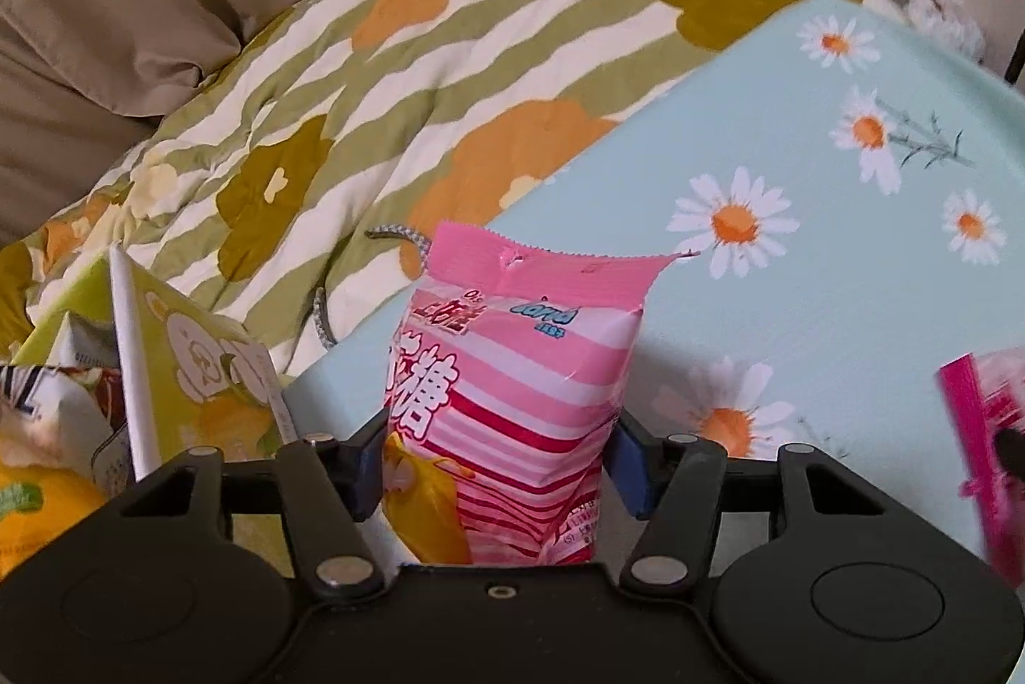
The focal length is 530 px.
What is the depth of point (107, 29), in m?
0.80
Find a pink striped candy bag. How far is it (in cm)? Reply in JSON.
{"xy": [511, 394], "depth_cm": 11.2}
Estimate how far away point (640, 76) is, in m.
0.53
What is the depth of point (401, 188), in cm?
57.8
